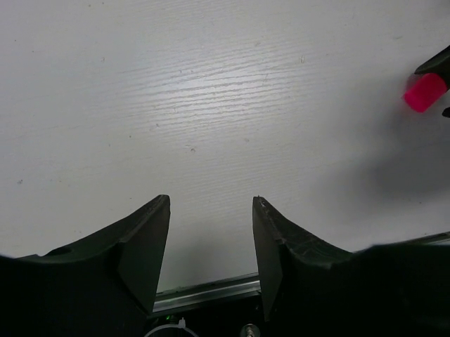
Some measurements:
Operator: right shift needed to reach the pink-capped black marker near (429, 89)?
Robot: yep
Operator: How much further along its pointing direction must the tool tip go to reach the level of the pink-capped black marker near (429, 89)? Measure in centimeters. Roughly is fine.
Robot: 15 centimeters
